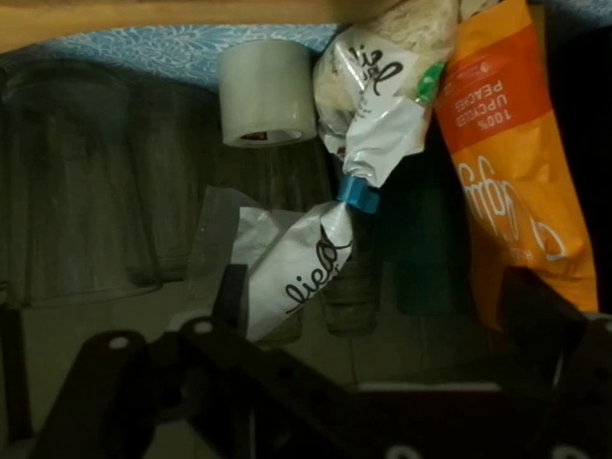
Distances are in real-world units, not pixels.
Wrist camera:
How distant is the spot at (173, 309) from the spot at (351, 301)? About 17.1 cm
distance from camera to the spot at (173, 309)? About 44.1 cm
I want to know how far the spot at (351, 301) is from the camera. About 45.5 cm
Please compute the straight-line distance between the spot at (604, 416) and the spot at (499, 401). About 1.8 cm
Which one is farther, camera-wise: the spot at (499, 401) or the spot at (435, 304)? The spot at (435, 304)
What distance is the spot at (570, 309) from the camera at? About 13.0 cm
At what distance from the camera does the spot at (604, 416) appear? About 8.1 cm
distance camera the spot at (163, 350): About 11.2 cm
